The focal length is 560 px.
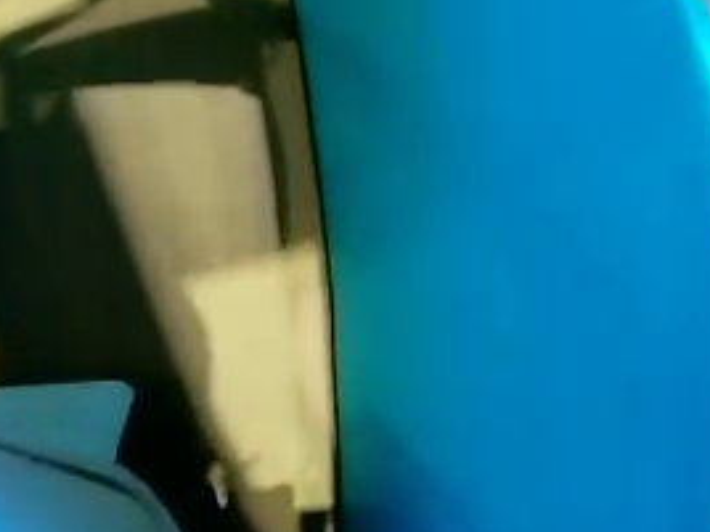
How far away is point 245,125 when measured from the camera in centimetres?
17.4

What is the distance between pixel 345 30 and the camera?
0.15 meters

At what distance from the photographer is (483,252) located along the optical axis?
10.5 centimetres

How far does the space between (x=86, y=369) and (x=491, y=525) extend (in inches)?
4.54

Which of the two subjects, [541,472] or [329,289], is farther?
[329,289]

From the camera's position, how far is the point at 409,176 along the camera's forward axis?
13.0 cm

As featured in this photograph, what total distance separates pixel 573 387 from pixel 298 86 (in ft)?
0.46

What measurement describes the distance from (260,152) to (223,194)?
0.02 meters

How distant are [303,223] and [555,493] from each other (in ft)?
0.38

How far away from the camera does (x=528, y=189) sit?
9.3cm

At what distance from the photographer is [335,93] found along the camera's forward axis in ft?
0.55

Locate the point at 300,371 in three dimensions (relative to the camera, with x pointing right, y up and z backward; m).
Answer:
(-0.016, -0.032, -0.169)

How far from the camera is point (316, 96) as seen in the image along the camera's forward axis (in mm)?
180

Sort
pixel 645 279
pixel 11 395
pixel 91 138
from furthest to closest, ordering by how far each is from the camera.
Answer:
pixel 91 138
pixel 11 395
pixel 645 279

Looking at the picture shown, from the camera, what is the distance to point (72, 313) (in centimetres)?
14.4

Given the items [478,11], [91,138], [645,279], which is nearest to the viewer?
[645,279]

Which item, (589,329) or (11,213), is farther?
(11,213)

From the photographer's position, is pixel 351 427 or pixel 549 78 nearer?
pixel 549 78

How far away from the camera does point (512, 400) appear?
3.80 inches

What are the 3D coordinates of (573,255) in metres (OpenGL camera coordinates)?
(0.035, 0.003, -0.084)

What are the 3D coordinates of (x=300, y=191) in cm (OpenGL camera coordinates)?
(-1.7, 2.4, -17.8)

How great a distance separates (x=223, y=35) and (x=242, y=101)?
26 mm
